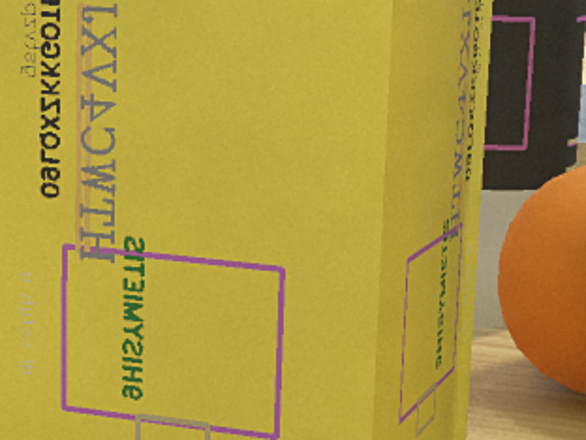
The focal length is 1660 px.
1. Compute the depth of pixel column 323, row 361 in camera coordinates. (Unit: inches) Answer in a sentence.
The picture puts pixel column 323, row 361 at a depth of 10.0 in.
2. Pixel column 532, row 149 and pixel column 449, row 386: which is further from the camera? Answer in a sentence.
Looking at pixel column 532, row 149 and pixel column 449, row 386, the one further back is pixel column 532, row 149.
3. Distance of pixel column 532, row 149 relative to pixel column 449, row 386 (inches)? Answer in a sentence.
A straight line from pixel column 449, row 386 to pixel column 532, row 149 would be 7.1 in long.
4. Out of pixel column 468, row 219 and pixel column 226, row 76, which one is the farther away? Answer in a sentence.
Between pixel column 468, row 219 and pixel column 226, row 76, the greater distance from the camera belongs to pixel column 468, row 219.
